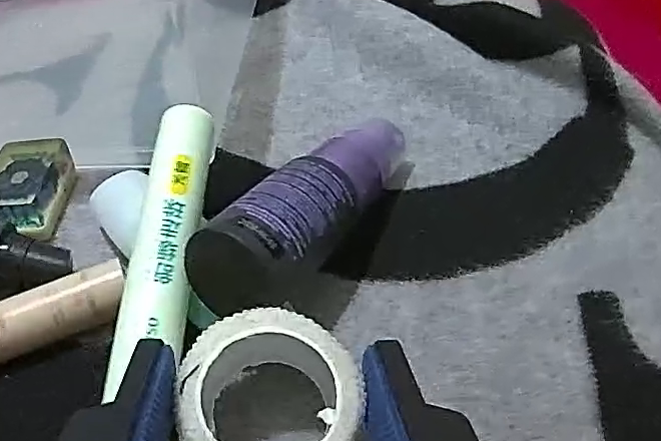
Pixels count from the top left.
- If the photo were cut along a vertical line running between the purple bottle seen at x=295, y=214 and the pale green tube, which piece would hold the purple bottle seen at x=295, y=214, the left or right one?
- Right.
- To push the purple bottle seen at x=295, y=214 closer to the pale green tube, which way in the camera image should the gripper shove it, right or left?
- Left.
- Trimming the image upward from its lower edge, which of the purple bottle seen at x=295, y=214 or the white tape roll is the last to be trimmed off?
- The purple bottle.
